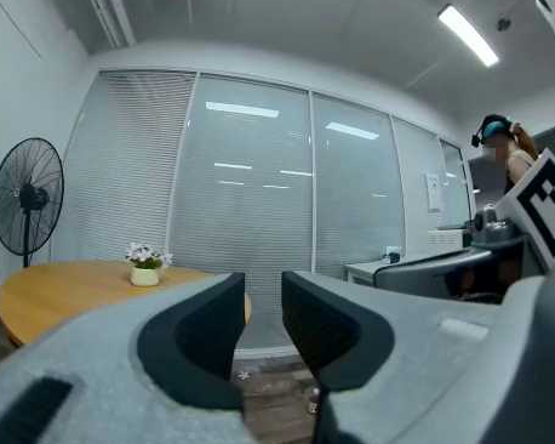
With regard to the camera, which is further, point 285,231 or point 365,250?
point 365,250

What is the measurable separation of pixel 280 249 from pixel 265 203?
369 millimetres

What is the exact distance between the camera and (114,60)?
3.089 ft

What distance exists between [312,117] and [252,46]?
3.381 ft

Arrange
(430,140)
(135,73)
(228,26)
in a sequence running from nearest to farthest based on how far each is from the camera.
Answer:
(135,73) < (228,26) < (430,140)

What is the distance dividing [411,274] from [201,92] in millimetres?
1759

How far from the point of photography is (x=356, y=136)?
1673mm

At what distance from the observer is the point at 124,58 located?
976 mm

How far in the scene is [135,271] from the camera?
67.4cm

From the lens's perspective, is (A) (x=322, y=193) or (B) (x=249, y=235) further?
(A) (x=322, y=193)

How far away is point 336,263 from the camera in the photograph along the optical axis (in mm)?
1553

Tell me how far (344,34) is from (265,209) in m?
2.549

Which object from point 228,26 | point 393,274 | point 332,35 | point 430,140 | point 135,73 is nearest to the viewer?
point 393,274

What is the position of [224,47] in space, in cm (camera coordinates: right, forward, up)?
(-51.5, 127.3, 172.5)

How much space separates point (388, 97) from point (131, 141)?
295.5cm

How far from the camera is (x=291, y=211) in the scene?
4.754 ft

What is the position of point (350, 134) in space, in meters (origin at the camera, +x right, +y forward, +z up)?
(0.761, 1.652, 0.861)

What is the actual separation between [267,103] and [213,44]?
3.037 feet

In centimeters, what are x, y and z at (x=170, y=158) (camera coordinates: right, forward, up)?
(-80.7, 118.0, 45.4)

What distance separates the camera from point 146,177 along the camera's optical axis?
1.129 meters

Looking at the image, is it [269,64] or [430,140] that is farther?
[430,140]

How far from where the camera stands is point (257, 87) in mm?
1384

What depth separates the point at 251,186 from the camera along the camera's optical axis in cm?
136.1
